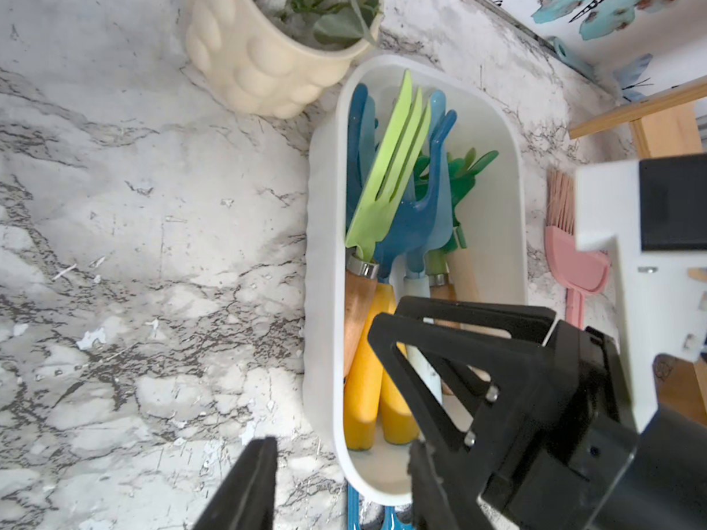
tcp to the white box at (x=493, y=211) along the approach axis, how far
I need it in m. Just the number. 0.224
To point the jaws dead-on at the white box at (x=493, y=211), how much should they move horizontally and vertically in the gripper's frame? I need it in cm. right: 12.1 and down: 3.4
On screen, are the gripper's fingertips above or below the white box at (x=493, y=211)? below
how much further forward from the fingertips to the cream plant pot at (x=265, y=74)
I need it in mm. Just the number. 157
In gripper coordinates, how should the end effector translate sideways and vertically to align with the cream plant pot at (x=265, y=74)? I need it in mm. left: 40 and up: 68
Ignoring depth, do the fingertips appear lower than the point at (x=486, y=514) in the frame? no
